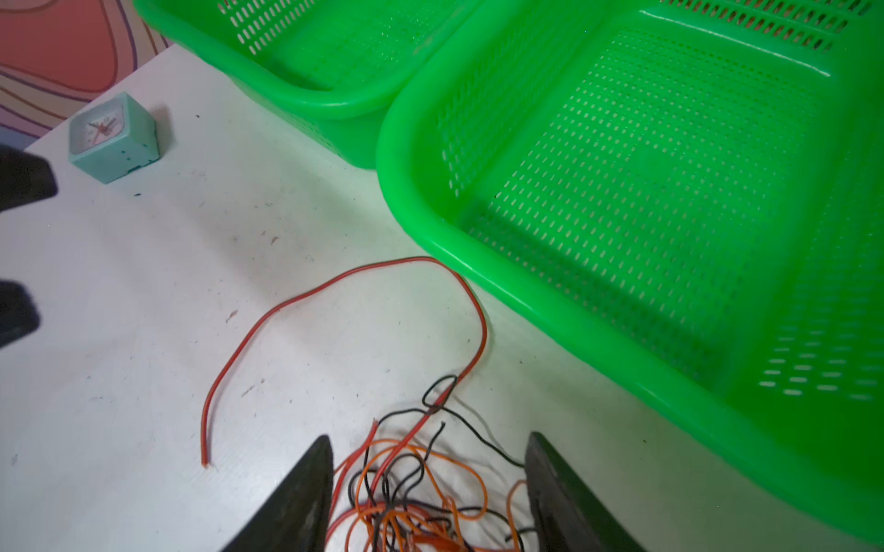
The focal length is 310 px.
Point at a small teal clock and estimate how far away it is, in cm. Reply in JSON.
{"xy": [112, 146], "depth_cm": 27.6}
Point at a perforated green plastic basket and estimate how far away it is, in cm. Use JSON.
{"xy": [631, 158], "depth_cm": 24.5}
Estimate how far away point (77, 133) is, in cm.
28.4
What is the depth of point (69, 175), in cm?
30.8
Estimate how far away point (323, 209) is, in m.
0.263
